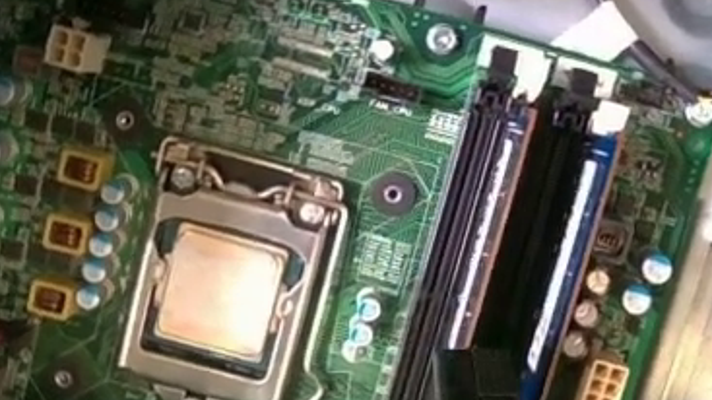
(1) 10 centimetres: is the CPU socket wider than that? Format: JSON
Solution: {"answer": false}
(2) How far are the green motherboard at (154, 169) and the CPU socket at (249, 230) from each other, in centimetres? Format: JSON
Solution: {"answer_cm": 3.1}
